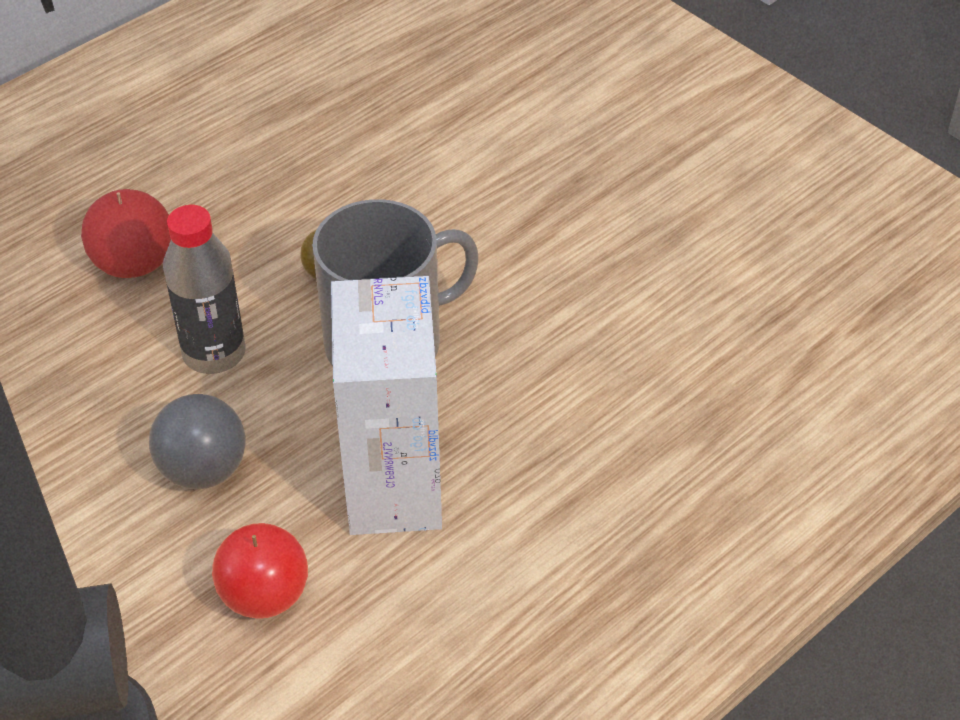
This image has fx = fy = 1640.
1. How far is the ball near (197, 441) to the spot at (706, 581)? A rough figure will do. Say it as you would aloud.
thirty-six centimetres
2. What's the distance from my viewpoint to the ball near (197, 441)? A rough figure will do. Say it as you would aloud.
one hundred eleven centimetres
3. At what distance from the camera does the box near (387, 403) appear? A rough figure will do. Say it as you would aloud.
one hundred three centimetres
4. Range to the bottle near (202, 293)? A rough figure will do. Say it as you would aloud.
one hundred sixteen centimetres
